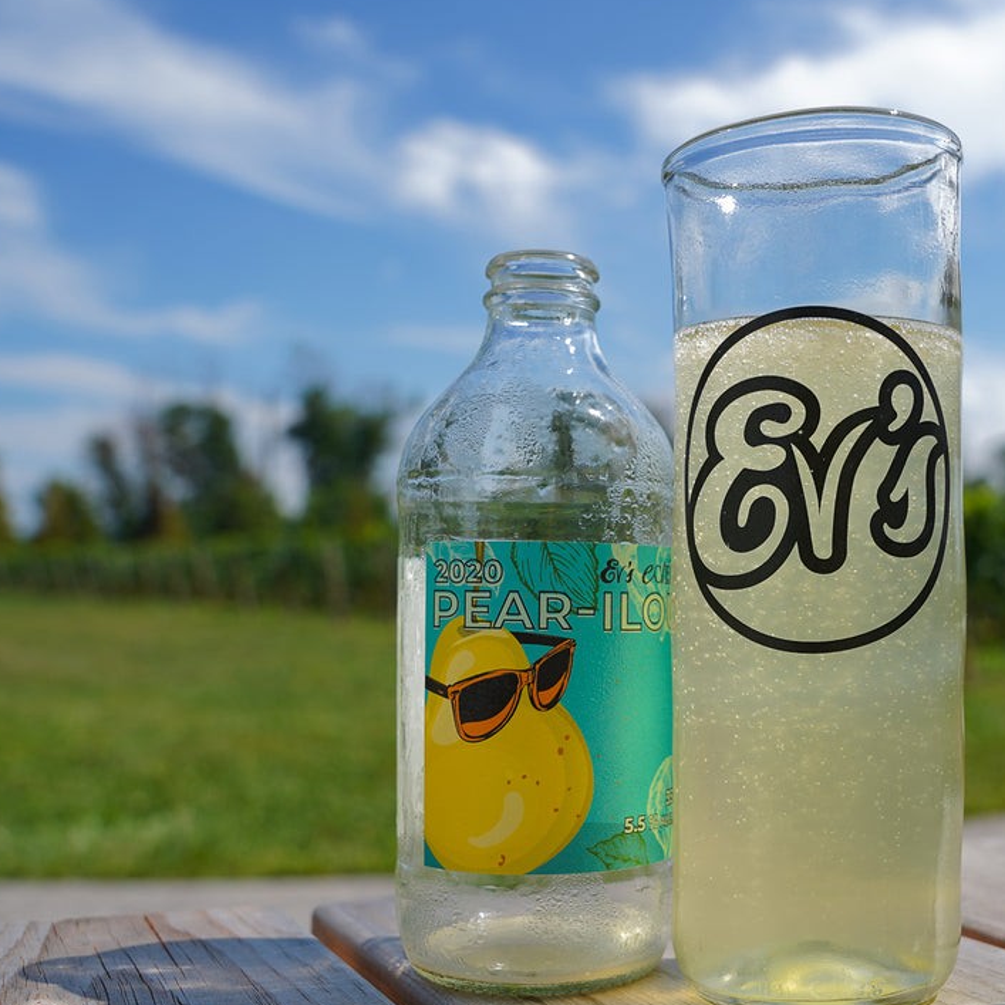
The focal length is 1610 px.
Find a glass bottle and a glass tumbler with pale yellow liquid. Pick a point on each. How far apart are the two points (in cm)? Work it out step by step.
Glass bottle: pixel (538, 657), depth: about 33.0 cm
Glass tumbler with pale yellow liquid: pixel (818, 560), depth: about 31.7 cm
Offset in the image plane: about 6.0 cm
Depth offset = 33.0 - 31.7 = 1.3 cm
Straight-line distance = sqrt(offset in the image plane^2 + depth offset^2) = sqrt(6.0^2 + 1.3^2) = 6.1 cm
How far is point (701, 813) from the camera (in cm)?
32.7
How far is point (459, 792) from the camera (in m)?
0.333
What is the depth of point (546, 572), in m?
0.331
